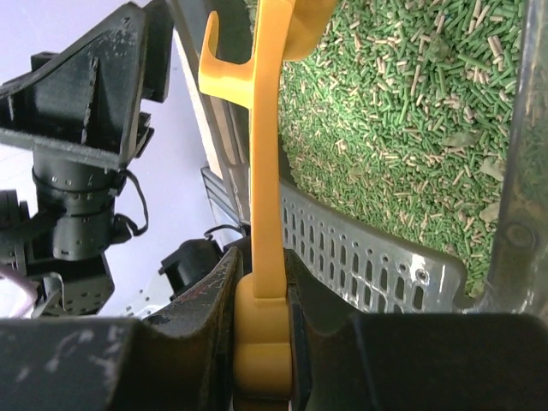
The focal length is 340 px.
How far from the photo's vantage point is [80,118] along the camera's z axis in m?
0.19

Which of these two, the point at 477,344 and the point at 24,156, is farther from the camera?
the point at 24,156

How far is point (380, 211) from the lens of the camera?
0.737 feet

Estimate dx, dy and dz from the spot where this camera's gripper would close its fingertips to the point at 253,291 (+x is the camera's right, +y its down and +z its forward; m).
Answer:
(-0.002, 0.005, -0.049)

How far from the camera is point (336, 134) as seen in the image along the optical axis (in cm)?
23.0

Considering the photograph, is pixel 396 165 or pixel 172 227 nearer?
pixel 396 165

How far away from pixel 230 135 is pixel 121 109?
0.09 m

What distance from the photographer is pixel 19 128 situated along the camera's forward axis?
0.605ft

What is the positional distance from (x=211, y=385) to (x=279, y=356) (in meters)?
0.03

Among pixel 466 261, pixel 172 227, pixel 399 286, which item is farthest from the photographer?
pixel 172 227

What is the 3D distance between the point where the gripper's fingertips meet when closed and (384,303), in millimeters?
66

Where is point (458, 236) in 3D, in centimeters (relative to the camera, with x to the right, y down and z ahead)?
(9.8, 1.5, 17.6)

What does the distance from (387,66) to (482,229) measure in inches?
3.64

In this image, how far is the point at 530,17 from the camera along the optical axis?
6.0 cm

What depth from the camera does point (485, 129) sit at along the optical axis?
0.14m

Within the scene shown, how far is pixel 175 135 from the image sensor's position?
69.2 cm

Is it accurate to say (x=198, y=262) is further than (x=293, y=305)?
Yes

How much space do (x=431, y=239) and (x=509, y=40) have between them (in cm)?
11.0

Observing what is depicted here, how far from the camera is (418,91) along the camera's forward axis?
0.14m

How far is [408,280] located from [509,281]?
0.199 feet

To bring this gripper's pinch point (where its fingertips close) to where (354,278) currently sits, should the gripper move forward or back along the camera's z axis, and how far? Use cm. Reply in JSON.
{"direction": "forward", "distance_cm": 3.2}

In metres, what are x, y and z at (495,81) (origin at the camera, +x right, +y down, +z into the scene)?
(0.082, -0.047, 0.123)

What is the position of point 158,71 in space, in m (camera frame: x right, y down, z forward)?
(-0.091, -0.108, 0.262)

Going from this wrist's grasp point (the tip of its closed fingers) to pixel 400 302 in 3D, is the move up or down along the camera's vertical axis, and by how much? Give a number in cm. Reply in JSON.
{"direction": "down", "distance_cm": 2.3}

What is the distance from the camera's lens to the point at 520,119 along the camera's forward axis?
69mm

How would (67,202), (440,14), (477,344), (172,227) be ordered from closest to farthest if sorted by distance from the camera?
(477,344) → (440,14) → (67,202) → (172,227)

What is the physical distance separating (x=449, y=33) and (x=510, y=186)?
0.259 ft
